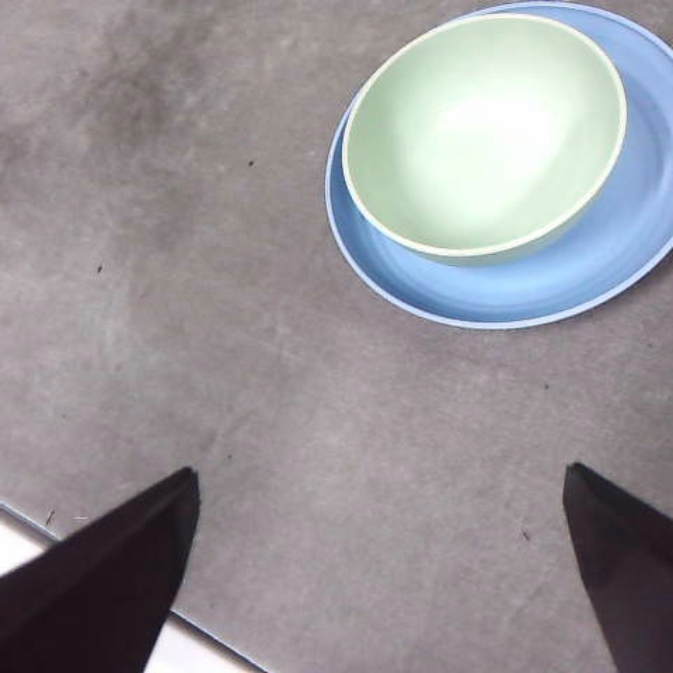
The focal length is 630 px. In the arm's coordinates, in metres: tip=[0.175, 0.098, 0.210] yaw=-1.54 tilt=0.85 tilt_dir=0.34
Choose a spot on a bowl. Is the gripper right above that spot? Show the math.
Bowl: pixel (483, 133)
Going straight down, the gripper lands at: (517, 566)
Error right in the picture ≈ 0.002 m
Error up in the picture ≈ 0.237 m
Picture right, in the arm's axes = (cos(yaw), sin(yaw)) = (cos(-1.54), sin(-1.54)) = (0.031, -1.000)
Picture up, in the arm's axes = (-sin(yaw), cos(yaw)) = (1.000, 0.031)
Move = error right · picture right + error up · picture up = 0.002 · (0.031, -1.000) + 0.237 · (1.000, 0.031) = (0.237, 0.005) m
Target = tip + move = (0.175, 0.098) + (0.237, 0.005) = (0.412, 0.103) m
Distance to move = √(0.237² + 0.005²) = 0.237 m
Lined up (within 0.02 m)? 0.237 ≥ 0.02, so no
